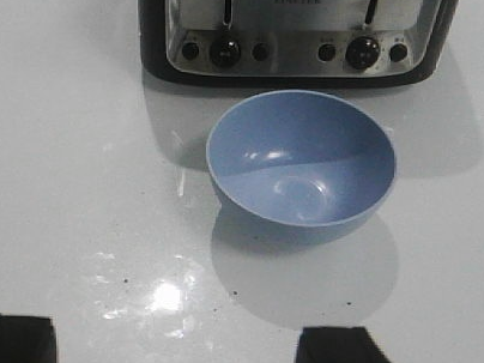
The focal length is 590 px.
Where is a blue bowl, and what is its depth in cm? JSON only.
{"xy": [298, 157], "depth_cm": 47.9}
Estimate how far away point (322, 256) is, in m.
0.43
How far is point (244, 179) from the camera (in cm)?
47.4
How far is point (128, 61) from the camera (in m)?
0.58
